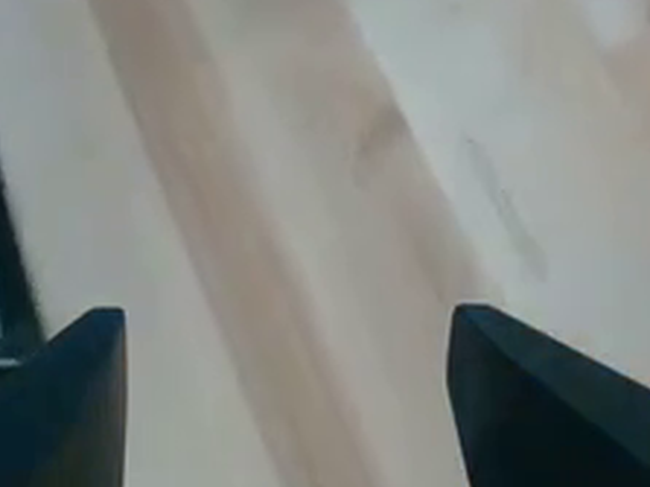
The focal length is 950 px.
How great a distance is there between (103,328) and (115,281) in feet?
0.620

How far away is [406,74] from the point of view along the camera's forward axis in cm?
22.8

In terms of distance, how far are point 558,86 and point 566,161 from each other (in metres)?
0.016

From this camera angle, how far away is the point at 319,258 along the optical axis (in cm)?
23.7

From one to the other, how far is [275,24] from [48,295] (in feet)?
0.384

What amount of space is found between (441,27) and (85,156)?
12.7 cm

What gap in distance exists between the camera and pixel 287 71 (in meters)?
0.250

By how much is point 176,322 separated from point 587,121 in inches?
4.87

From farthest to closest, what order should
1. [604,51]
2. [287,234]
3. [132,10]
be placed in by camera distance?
[132,10]
[287,234]
[604,51]

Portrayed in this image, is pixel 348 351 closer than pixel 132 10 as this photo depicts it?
Yes

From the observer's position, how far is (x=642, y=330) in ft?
0.629

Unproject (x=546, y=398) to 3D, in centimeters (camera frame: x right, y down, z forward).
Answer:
(1.9, 1.3, 8.6)

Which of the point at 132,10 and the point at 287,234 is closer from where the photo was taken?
the point at 287,234

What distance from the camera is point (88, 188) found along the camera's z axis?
0.957 ft

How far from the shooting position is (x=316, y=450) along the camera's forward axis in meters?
0.233

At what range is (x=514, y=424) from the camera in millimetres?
92

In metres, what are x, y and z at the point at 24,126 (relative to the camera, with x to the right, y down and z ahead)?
(-0.103, -0.040, 0.315)

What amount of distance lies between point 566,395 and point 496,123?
136 mm

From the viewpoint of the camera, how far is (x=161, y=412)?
0.264 m

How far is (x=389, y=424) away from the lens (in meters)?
0.221

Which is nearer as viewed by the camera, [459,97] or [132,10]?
[459,97]

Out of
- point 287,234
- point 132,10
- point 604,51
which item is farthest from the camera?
point 132,10

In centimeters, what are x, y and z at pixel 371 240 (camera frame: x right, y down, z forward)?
(1.0, -0.1, 22.9)
